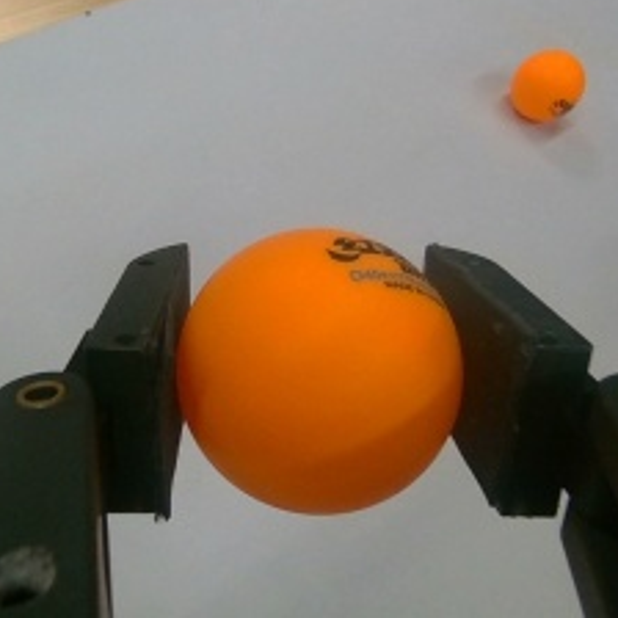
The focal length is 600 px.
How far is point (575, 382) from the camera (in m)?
0.074
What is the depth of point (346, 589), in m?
0.226
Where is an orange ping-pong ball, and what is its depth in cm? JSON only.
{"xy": [318, 371], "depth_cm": 7.8}
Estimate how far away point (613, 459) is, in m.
0.065
